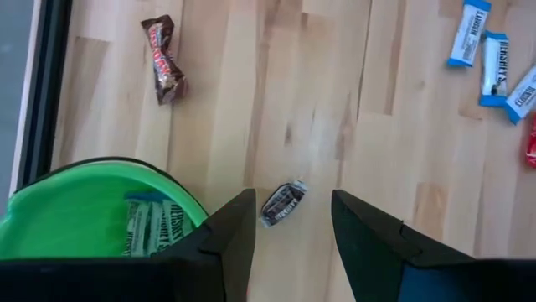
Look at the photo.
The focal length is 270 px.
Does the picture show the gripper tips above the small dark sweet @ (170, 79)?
no
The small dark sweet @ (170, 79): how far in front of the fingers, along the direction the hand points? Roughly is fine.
around 22 centimeters
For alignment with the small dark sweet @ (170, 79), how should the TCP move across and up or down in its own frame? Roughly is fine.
12 centimeters to the left, 3 centimeters up
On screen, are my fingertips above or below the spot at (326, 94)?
below
